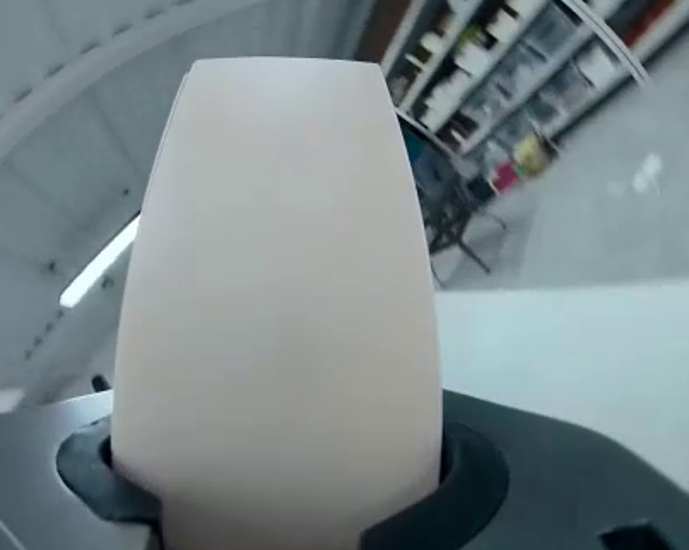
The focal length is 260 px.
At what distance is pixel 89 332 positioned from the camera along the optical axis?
2.600 meters

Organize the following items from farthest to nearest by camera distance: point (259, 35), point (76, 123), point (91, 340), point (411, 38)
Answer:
point (91, 340) → point (411, 38) → point (259, 35) → point (76, 123)

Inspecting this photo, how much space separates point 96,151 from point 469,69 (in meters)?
3.409

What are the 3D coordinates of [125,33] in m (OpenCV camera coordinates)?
(-1.248, -1.506, 0.807)

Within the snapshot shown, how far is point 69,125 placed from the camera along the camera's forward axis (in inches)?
35.95

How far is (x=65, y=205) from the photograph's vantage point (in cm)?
126.5

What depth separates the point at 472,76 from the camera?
6.872 ft

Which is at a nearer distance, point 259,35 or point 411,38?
point 259,35

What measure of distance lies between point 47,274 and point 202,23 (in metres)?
2.594

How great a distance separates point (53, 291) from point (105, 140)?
5.662 ft

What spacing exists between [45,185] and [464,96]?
382.6 centimetres

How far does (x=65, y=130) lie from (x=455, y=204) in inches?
126.94

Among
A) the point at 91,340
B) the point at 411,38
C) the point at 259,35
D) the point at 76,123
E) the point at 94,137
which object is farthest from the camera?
the point at 91,340

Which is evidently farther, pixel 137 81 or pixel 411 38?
pixel 411 38

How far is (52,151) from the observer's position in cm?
90.2

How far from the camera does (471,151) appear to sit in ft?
8.956

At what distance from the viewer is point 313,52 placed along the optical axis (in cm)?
272.4

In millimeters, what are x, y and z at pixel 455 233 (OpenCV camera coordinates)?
(892, -318, 2052)

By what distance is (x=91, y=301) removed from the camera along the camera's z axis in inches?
89.62

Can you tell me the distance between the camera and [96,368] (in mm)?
2716

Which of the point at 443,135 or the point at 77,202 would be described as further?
the point at 443,135

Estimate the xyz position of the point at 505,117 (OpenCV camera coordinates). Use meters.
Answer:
(1.659, -1.476, 2.194)

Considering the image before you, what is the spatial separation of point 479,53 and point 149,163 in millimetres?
3322
